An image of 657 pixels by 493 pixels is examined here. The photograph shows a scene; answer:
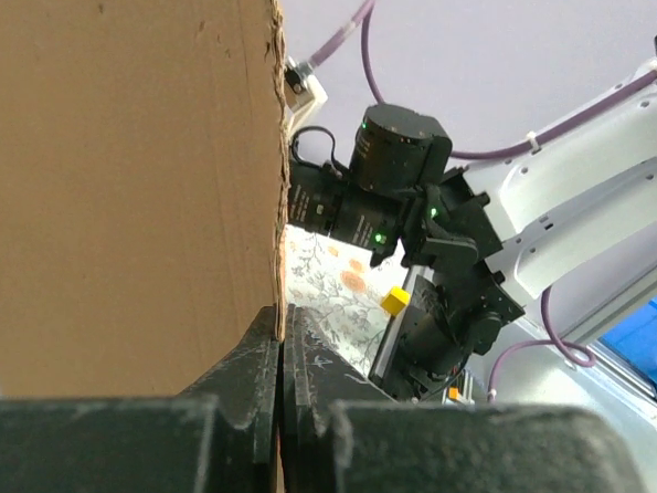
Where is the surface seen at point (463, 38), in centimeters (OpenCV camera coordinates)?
(19.4, -30.2, 70.9)

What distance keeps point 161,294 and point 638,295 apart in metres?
0.774

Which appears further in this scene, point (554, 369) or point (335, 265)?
point (554, 369)

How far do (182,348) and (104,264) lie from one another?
4.3cm

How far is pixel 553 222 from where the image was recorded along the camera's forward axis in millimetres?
454

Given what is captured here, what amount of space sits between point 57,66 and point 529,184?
358 mm

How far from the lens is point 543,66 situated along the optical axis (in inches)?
27.36

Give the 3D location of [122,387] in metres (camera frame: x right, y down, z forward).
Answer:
(-0.085, 0.058, 0.188)

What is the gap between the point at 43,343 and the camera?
0.607 ft

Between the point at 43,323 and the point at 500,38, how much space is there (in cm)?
70.7

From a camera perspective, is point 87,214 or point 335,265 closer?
point 87,214

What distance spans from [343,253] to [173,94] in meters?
0.528

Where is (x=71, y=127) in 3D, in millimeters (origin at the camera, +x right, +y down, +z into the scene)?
(-86, -40, 153)

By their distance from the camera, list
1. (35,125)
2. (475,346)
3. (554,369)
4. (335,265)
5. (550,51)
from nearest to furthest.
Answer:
(35,125) < (475,346) < (335,265) < (550,51) < (554,369)

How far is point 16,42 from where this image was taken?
0.145m

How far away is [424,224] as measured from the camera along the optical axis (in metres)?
0.401

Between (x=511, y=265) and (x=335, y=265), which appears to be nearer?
(x=511, y=265)

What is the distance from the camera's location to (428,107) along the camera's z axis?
2.491 feet

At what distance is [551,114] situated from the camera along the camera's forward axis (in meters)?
0.715

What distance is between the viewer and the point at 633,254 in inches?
28.79

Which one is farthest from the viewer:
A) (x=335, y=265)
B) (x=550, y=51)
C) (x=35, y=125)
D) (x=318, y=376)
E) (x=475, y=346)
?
(x=550, y=51)

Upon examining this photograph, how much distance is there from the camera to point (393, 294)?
609 mm

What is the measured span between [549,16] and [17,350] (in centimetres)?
73.5
